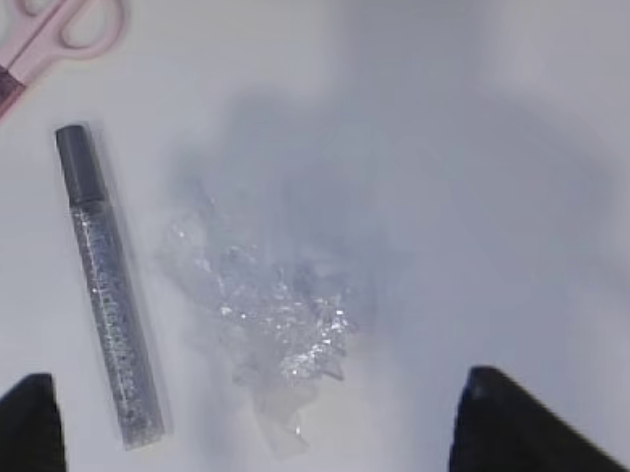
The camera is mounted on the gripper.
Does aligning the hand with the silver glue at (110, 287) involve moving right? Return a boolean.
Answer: False
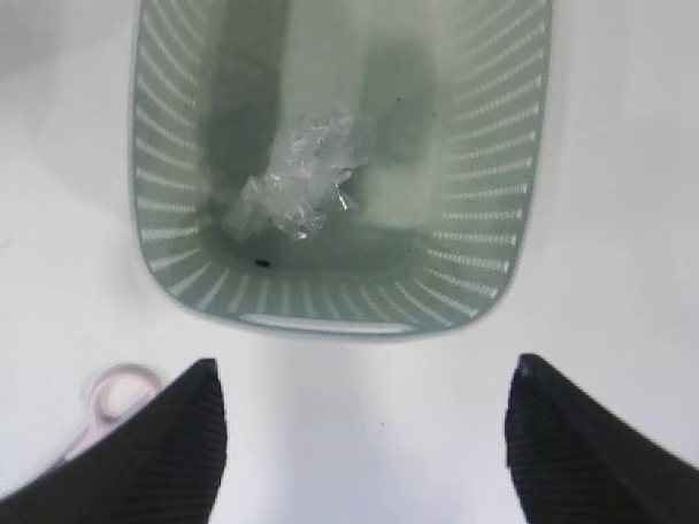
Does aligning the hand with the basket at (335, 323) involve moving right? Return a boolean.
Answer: False
